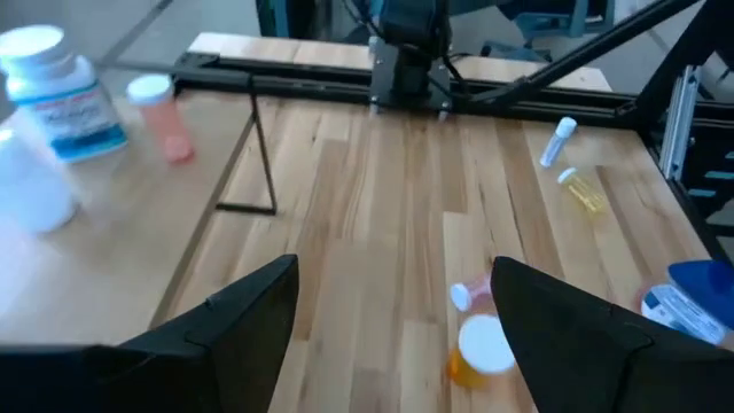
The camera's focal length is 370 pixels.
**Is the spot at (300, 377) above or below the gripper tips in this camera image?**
below

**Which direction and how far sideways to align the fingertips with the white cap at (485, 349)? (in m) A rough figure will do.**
0.08 m to the right

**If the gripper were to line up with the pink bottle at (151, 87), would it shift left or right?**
left

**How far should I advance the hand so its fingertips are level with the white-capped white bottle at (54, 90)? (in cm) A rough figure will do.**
16 cm

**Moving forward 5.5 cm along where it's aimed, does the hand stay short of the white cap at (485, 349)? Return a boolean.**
true

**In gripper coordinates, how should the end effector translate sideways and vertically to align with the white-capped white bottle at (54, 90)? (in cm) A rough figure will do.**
22 cm to the left and 5 cm up

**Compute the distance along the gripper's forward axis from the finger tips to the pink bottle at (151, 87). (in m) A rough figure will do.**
0.17 m

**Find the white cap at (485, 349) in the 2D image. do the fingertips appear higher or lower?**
higher

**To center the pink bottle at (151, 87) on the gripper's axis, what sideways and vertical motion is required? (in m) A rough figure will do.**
0.16 m to the left and 0.05 m up

